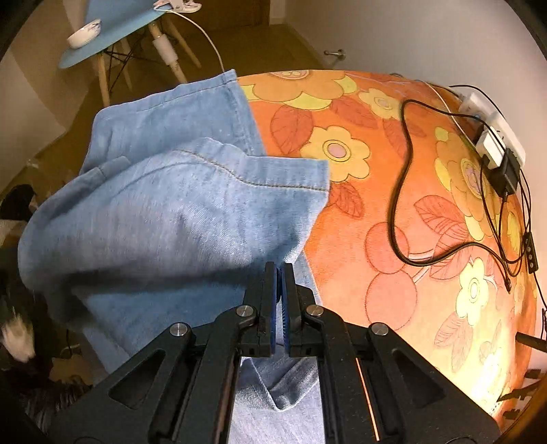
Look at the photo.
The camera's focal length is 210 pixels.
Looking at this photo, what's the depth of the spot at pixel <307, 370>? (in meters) 0.11 m
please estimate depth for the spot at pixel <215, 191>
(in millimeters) 137 mm
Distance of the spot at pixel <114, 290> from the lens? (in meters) 0.13 m
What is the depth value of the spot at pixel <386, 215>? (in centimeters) 15 cm
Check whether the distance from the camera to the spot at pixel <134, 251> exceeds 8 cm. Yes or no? Yes
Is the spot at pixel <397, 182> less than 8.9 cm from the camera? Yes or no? No
